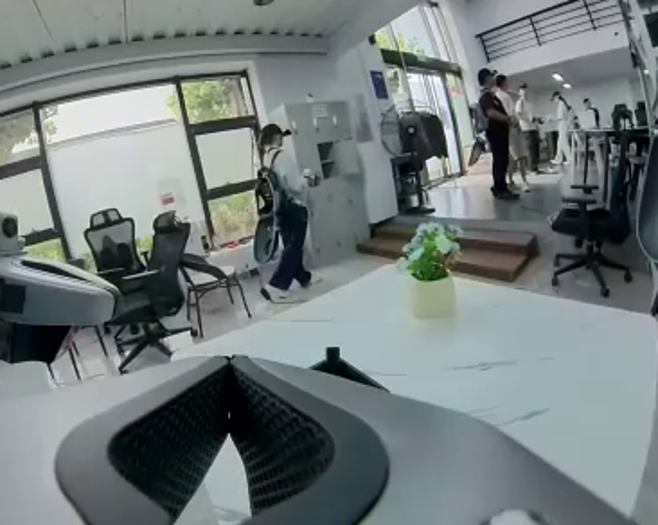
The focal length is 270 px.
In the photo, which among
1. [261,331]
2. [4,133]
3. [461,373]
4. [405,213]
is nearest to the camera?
[461,373]

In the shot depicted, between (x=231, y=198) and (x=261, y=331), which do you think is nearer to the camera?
(x=261, y=331)

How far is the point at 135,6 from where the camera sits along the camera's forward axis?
128.0 cm

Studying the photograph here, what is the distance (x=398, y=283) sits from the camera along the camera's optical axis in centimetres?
78.3

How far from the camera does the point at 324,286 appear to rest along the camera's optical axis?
2.673 meters

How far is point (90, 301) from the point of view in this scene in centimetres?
13.3

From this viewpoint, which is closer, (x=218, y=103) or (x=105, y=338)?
(x=105, y=338)

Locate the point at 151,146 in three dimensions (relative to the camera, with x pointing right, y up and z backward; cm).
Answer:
(-191.3, 129.9, -239.3)

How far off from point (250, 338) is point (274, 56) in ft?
11.732

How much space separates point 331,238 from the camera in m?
3.165

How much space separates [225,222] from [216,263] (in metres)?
0.700

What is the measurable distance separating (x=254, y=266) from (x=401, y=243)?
1.715m

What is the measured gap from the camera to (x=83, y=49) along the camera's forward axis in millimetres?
1423

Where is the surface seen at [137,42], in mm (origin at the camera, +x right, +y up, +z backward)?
(-1792, 2282, -1744)

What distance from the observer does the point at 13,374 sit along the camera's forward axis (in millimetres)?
1184

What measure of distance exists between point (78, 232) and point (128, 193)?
0.737m

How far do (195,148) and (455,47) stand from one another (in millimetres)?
6232

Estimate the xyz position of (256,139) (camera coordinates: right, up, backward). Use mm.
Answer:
(-857, 1565, -3136)

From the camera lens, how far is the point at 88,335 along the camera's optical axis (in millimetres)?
1889

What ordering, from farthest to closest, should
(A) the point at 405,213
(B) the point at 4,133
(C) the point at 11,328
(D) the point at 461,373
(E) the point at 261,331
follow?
1. (A) the point at 405,213
2. (B) the point at 4,133
3. (E) the point at 261,331
4. (D) the point at 461,373
5. (C) the point at 11,328

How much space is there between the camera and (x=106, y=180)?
2.161 metres

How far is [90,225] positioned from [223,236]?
1564mm
